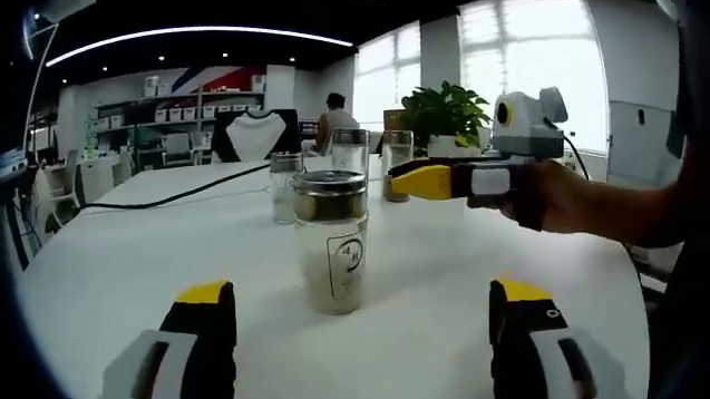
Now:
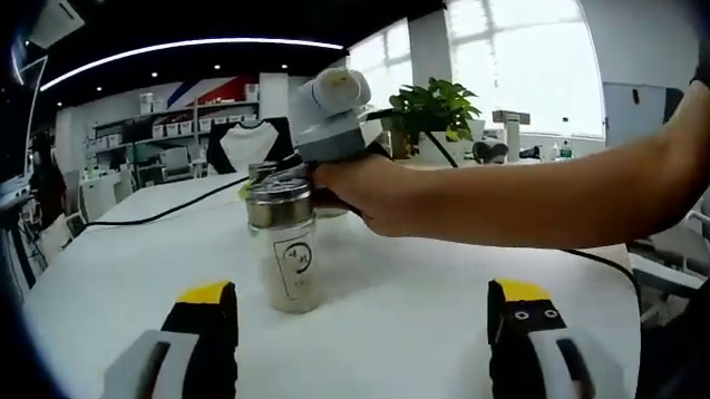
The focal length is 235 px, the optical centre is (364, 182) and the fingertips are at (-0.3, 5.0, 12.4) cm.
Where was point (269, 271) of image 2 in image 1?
[314, 268]
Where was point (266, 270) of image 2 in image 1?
[311, 267]
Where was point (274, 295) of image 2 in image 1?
[317, 295]
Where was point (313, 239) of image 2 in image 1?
[365, 236]
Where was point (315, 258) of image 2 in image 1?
[364, 256]
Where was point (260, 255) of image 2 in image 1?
[304, 250]
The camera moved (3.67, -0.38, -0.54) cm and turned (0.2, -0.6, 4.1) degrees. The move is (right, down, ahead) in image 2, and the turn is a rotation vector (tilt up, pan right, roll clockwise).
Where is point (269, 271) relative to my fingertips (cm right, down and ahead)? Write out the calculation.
Match in image 1: (314, 268)
Lens distortion: too large to triangulate
Depth by eye ≈ 13.4 cm
Right of the camera ≈ -6.1 cm
Down from the camera ≈ 5.7 cm
From the fingertips = (right, down, depth) − fingertips = (-6.1, 5.7, 13.4) − (-0.3, 5.0, 12.4) = (-5.8, 0.7, 1.0) cm
Between the fingers? no
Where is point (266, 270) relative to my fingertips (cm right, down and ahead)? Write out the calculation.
Match in image 1: (311, 267)
Lens distortion: too large to triangulate
Depth by eye ≈ 13.4 cm
Right of the camera ≈ -6.2 cm
Down from the camera ≈ 5.7 cm
From the fingertips = (right, down, depth) − fingertips = (-6.2, 5.7, 13.4) − (-0.3, 5.0, 12.4) = (-5.9, 0.7, 1.0) cm
Between the fingers? no
